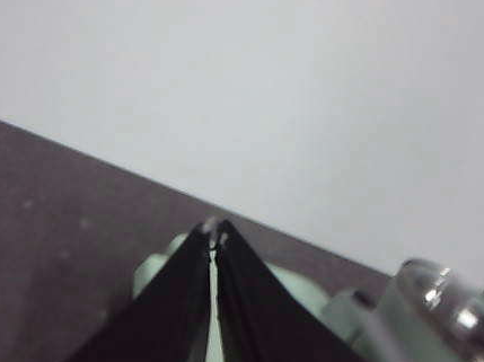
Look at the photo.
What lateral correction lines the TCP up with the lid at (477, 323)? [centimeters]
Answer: 21.8 centimeters to the right.
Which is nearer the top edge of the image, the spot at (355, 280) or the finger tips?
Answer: The finger tips.
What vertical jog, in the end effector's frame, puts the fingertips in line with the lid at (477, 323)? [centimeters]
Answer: 24.1 centimeters down.
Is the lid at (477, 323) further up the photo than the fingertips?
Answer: No.
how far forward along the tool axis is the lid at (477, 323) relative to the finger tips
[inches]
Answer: Roughly 9.3 inches.
